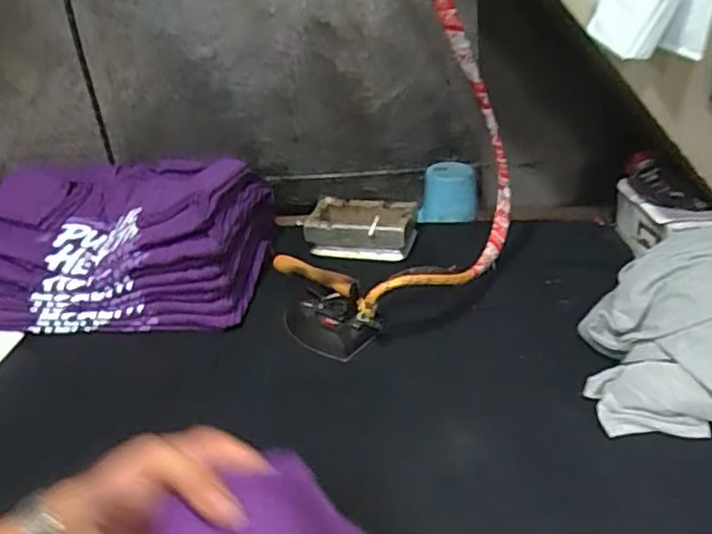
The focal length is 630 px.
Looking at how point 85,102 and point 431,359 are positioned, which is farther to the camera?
point 85,102

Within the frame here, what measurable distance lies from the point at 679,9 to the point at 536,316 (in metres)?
0.506

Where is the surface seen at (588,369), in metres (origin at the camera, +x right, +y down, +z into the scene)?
(0.348, 0.153, 0.927)

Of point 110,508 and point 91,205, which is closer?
point 110,508

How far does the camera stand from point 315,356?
1.052 m

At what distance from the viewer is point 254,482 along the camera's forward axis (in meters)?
0.404

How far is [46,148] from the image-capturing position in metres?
1.631

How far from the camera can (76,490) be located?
405mm

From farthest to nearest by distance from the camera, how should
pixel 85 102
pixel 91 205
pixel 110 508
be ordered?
pixel 85 102 → pixel 91 205 → pixel 110 508

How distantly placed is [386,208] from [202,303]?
41.6cm

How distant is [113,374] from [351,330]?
44.5cm

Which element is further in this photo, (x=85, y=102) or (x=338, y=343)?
(x=85, y=102)

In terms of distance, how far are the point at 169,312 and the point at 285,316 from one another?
0.655ft

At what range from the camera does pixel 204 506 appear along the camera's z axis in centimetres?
38.2

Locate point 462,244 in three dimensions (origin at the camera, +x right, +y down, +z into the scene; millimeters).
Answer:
(234, -49, 1376)

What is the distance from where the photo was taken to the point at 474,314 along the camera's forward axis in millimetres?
1061

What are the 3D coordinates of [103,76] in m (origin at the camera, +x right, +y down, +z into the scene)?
(-0.634, -0.481, 1.612)

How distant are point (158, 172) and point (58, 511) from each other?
0.965 m

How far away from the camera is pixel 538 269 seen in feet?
3.811

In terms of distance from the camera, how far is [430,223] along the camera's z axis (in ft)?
4.541

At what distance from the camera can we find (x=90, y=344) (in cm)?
112.6

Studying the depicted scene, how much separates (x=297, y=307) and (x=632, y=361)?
1.752 feet

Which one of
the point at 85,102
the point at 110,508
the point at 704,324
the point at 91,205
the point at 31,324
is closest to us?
the point at 110,508
